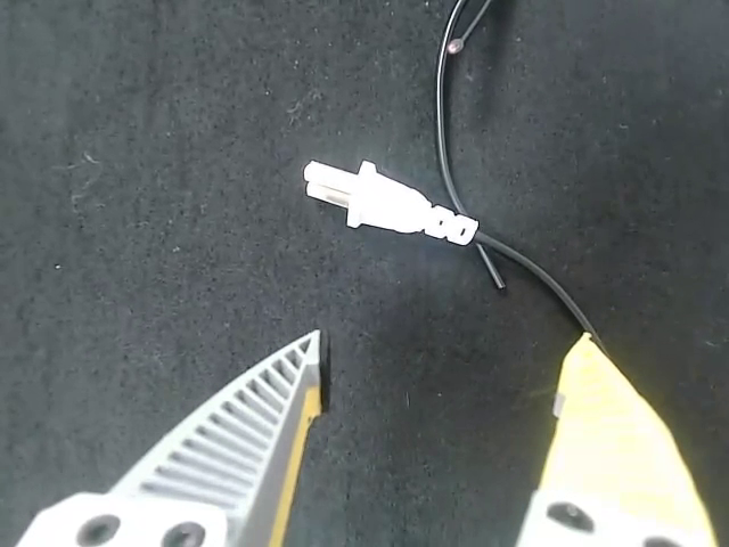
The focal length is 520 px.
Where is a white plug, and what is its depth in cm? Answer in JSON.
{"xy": [376, 199], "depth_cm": 15.4}
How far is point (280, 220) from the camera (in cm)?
17.0
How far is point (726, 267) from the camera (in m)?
0.166
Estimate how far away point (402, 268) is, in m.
0.167
